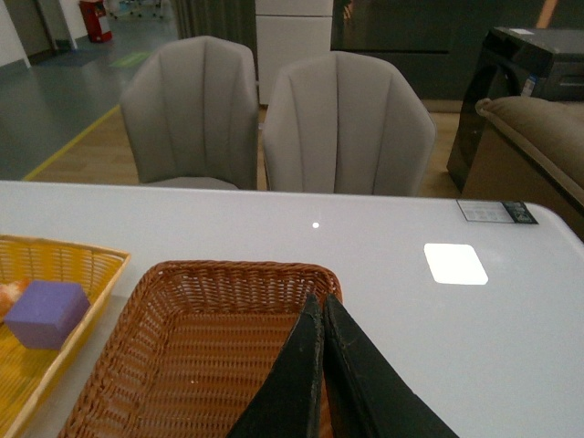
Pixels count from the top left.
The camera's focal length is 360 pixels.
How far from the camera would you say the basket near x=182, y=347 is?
435 mm
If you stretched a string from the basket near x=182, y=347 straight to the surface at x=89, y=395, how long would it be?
116 mm
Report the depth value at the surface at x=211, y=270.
473 mm
